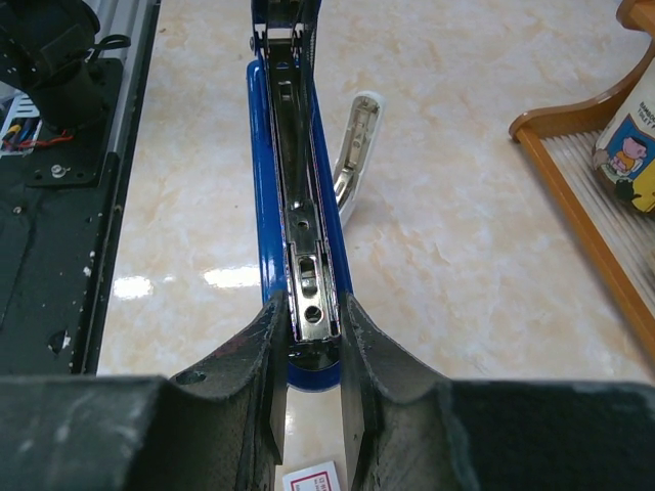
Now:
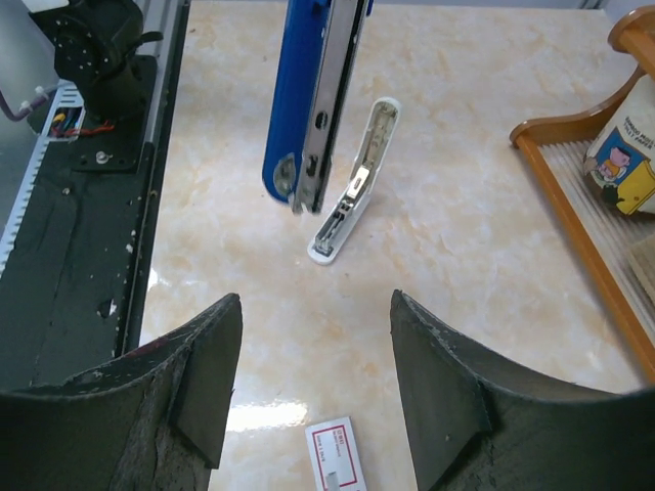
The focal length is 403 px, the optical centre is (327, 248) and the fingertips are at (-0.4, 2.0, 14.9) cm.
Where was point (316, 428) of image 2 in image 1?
[295, 475]
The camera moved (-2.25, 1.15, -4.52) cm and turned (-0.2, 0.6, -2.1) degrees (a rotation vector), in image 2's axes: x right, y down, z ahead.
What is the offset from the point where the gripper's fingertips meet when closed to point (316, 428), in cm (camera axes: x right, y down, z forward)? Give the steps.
In image 1: (295, 475)
Lens distortion: small
Corrected for the turn = (295, 475) rotated by (0.2, -0.6, 2.1) degrees = (283, 472)
Disparity in y = 472 - 428 = 44 px
Pixels from centre = 472 - 248 = 224 px
Depth = (focal length * move down - pixels from centre * move ahead) / disparity = (403 * 1.15 - 224 * (-4.52)) / 44 = (463.45 - (-1012.48)) / 44 = 1475.93 / 44 = 33.5 cm
Right of the camera = (x - centre x) * depth / focal length = (316 - 327) * 33.5 / 403 = -0.9 cm
Down from the camera = (y - centre y) * depth / focal length = (428 - 248) * 33.5 / 403 = 15.0 cm
Offset = (right, down, depth) - fingertips = (-0.9, 15.0, 33.5) - (-0.4, 2.0, 14.9) = (-0.5, 13.0, 18.6) cm
Would the fingertips close on that exact spot? no
